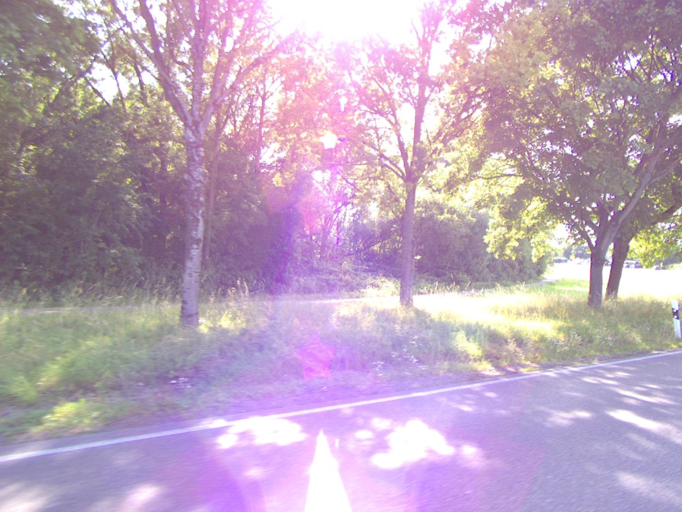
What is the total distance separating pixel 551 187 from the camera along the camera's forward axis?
57.4 ft

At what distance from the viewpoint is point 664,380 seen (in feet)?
22.6

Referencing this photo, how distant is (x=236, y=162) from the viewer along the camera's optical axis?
25.6 meters

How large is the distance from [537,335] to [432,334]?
136 inches

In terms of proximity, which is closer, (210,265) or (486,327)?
(486,327)

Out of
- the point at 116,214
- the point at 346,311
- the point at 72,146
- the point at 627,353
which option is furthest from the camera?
the point at 116,214

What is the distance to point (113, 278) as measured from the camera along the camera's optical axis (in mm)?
17519

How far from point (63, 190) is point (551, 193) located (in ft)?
63.1

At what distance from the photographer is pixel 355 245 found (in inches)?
1509

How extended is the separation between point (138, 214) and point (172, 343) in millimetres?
16936

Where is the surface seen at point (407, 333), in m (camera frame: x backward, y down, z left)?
(-9.10, 1.44, -1.29)

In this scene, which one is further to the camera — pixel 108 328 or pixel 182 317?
pixel 182 317

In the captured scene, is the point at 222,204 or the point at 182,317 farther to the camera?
the point at 222,204

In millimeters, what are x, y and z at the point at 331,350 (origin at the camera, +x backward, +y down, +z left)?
(-7856, 1526, 162)

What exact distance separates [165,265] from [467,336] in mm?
14459

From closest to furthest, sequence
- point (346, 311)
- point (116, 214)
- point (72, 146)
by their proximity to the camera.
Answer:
1. point (346, 311)
2. point (72, 146)
3. point (116, 214)

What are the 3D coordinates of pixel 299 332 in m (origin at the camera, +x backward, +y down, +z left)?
(-8.45, 1.32, 0.75)

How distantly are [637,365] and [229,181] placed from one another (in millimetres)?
20044

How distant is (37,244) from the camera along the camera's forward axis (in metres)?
16.2

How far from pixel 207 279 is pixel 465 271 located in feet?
102

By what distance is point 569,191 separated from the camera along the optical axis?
56.9 ft

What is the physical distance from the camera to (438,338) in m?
9.24

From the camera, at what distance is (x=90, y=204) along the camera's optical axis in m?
16.6
